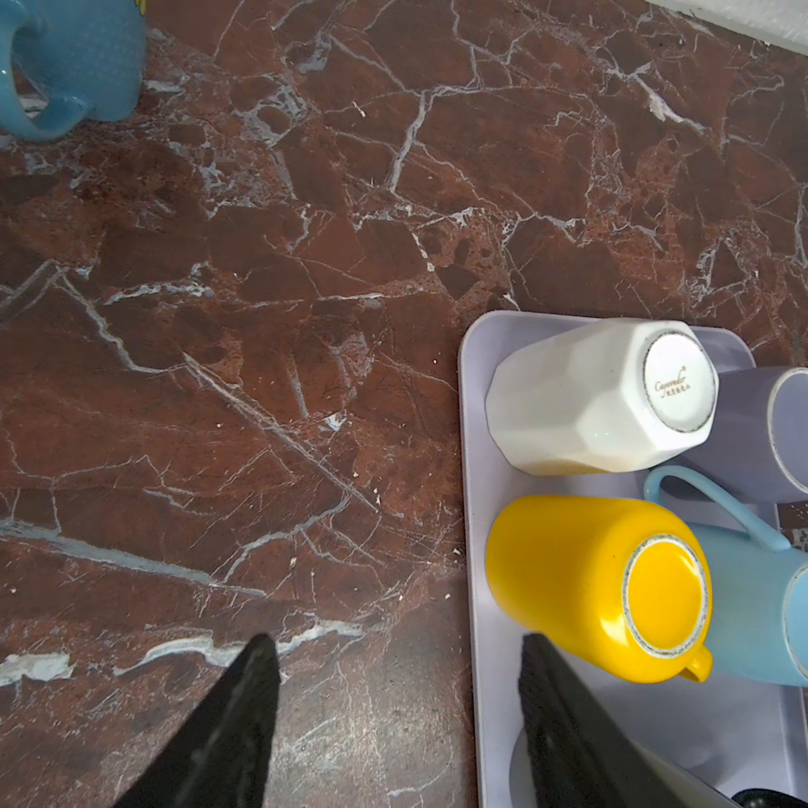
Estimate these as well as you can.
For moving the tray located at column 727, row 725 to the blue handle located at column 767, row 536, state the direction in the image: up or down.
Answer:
up
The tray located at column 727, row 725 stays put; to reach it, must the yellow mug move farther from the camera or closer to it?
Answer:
farther
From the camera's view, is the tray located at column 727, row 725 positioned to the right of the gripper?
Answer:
yes
